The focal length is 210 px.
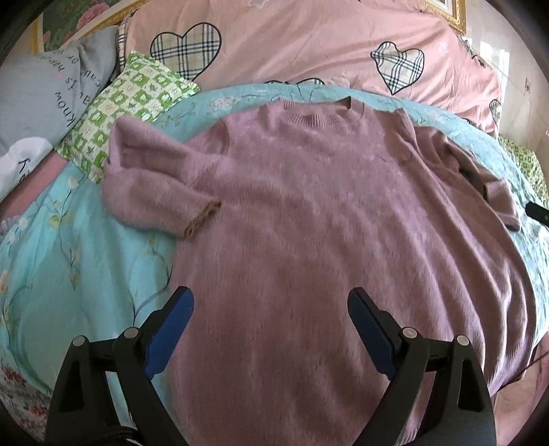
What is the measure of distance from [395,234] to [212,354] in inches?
8.42

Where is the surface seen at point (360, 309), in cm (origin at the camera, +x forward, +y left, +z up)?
(9.1, -4.4, -3.9)

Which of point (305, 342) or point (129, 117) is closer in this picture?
point (305, 342)

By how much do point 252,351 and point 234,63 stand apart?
0.593 metres

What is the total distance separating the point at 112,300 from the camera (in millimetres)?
161

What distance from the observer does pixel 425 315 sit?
0.466 ft

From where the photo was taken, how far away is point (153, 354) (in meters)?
0.060

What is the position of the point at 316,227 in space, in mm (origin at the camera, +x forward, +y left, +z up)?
(214, -47, 2)

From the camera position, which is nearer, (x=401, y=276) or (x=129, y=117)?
(x=401, y=276)

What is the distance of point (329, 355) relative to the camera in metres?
0.133

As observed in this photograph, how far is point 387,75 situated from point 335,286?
620mm

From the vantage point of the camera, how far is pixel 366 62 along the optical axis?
39.7 cm

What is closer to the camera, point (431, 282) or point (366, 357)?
point (366, 357)

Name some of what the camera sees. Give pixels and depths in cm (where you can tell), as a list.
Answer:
- grey printed pillow (51, 89)
- fuzzy mauve sweater (308, 223): 21.9 cm
- green checked pillow (130, 103): 35.3 cm
- teal floral bedspread (68, 274)

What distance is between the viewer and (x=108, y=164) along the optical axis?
249 mm

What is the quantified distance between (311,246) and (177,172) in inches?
7.63

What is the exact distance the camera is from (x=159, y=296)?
0.176m

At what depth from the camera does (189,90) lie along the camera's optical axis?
447mm
